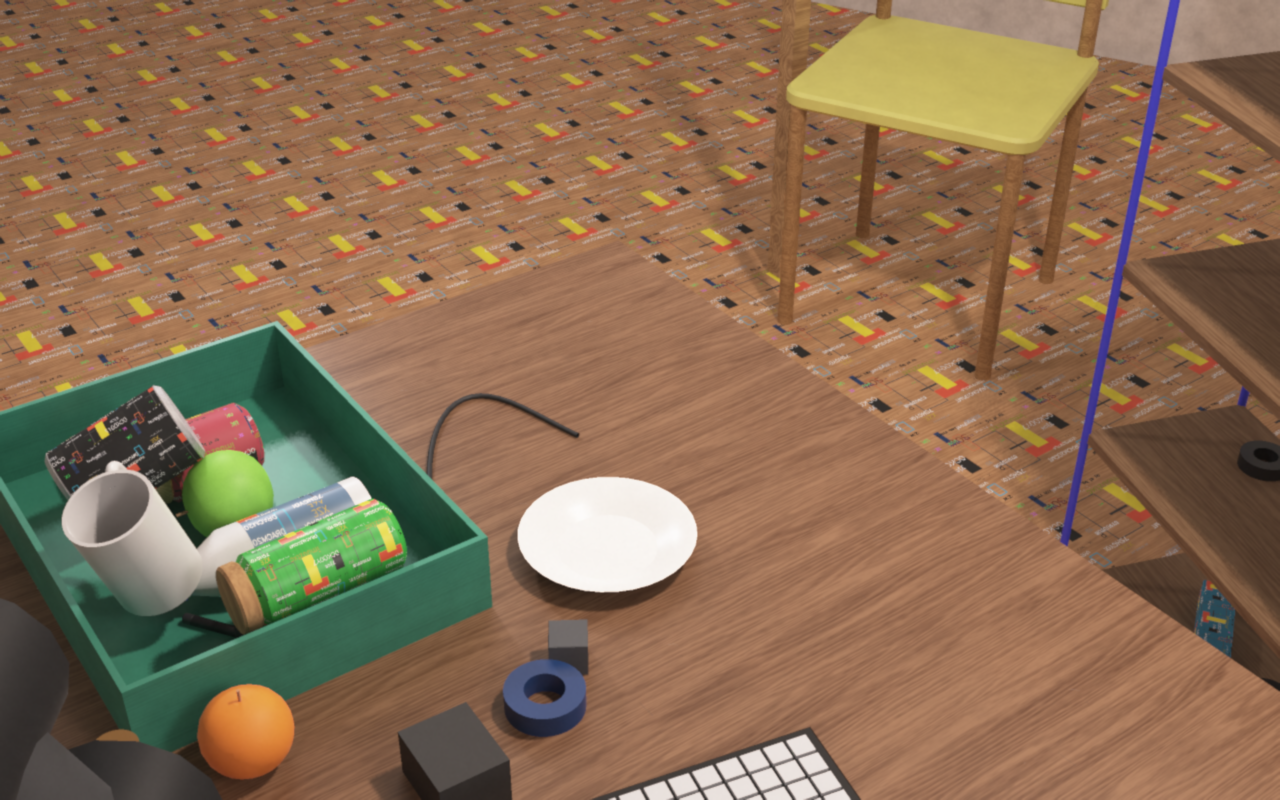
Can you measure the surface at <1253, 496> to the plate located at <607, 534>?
3.4 feet
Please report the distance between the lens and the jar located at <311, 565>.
3.9 feet
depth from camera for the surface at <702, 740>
3.8 feet
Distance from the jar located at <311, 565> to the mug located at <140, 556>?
0.4 feet
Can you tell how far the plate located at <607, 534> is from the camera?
4.4 feet
